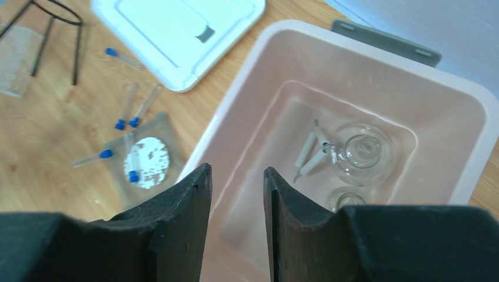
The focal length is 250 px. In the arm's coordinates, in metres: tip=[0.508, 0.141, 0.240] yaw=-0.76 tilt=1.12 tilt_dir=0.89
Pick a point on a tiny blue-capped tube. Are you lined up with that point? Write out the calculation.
Tiny blue-capped tube: at (111, 52)
Where the gripper would land if it went straight down: (269, 187)
Gap right in the image ≈ -0.282 m
Gap up in the image ≈ 0.243 m
Image right, in the arm's axes = (cos(yaw), sin(yaw)) = (cos(-0.76), sin(-0.76)) = (0.725, -0.689)
Image up, in the arm's axes = (-sin(yaw), cos(yaw)) = (0.689, 0.725)
Move = gap right × image right + gap up × image up = -0.282 × (0.725, -0.689) + 0.243 × (0.689, 0.725) = (-0.037, 0.370) m
New position = tip + move = (0.508, 0.141) + (-0.037, 0.370) = (0.471, 0.511) m
Distance to move = √((-0.037)² + 0.370²) = 0.372 m
Lined up (within 0.02 m)? 0.372 ≥ 0.02, so no
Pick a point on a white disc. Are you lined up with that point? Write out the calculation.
White disc: at (149, 150)
Where the gripper would land if it went straight down: (269, 187)
Gap right in the image ≈ -0.193 m
Gap up in the image ≈ 0.061 m
Image right, in the arm's axes = (cos(yaw), sin(yaw)) = (cos(-0.76), sin(-0.76)) = (0.725, -0.689)
Image up, in the arm's axes = (-sin(yaw), cos(yaw)) = (0.689, 0.725)
Move = gap right × image right + gap up × image up = -0.193 × (0.725, -0.689) + 0.061 × (0.689, 0.725) = (-0.098, 0.177) m
New position = tip + move = (0.508, 0.141) + (-0.098, 0.177) = (0.410, 0.318) m
Distance to move = √((-0.098)² + 0.177²) = 0.202 m
Lined up (within 0.02 m)? 0.202 ≥ 0.02, so no
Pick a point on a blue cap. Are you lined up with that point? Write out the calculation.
Blue cap: at (120, 123)
Where the gripper would land if it went straight down: (269, 187)
Gap right in the image ≈ -0.248 m
Gap up in the image ≈ 0.107 m
Image right, in the arm's axes = (cos(yaw), sin(yaw)) = (cos(-0.76), sin(-0.76)) = (0.725, -0.689)
Image up, in the arm's axes = (-sin(yaw), cos(yaw)) = (0.689, 0.725)
Move = gap right × image right + gap up × image up = -0.248 × (0.725, -0.689) + 0.107 × (0.689, 0.725) = (-0.106, 0.248) m
New position = tip + move = (0.508, 0.141) + (-0.106, 0.248) = (0.402, 0.389) m
Distance to move = √((-0.106)² + 0.248²) = 0.270 m
Lined up (within 0.02 m)? 0.270 ≥ 0.02, so no
